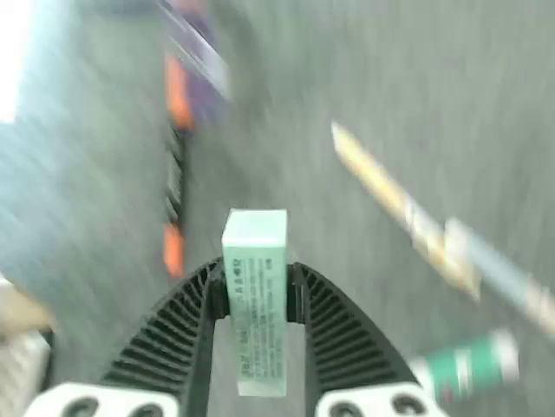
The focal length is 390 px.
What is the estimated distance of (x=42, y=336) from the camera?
25.8cm

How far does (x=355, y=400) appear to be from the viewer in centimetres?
7.4

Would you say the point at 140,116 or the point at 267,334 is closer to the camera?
the point at 267,334

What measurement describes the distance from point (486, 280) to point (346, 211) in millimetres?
110

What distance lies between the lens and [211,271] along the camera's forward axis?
0.123 meters

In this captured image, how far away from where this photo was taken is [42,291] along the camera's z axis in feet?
0.864

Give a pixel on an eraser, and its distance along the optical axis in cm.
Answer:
[253,296], 11.8 cm

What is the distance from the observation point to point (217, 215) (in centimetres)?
27.4

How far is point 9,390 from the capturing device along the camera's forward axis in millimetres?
242

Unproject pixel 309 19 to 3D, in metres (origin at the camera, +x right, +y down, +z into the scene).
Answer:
(0.017, -0.138, 0.286)

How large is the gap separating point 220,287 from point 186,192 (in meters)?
0.168

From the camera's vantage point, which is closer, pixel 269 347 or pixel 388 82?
pixel 269 347

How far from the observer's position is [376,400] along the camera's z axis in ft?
0.244

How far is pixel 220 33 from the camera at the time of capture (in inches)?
11.11

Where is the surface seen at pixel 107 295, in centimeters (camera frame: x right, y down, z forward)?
(-12.1, 5.9, 26.5)

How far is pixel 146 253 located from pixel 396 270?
0.573ft

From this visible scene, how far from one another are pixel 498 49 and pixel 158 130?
257 millimetres
